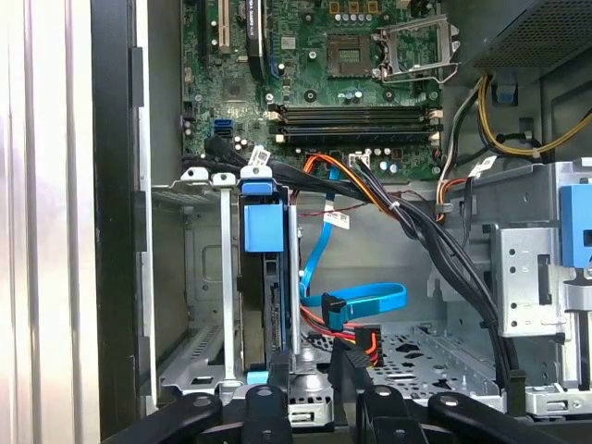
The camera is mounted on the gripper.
Q1. Let me know the depth of the disk at 268,277.
A1. 0.208 m

Q2. Out of the surface at 66,19 and the surface at 425,140, which is closer in?
A2. the surface at 66,19

Q3. Is the surface at 492,55 or is the surface at 406,392 the farther one from the camera?
A3. the surface at 492,55

Q4. I'd like the distance from the camera to the surface at 462,19.
A4. 0.319 m

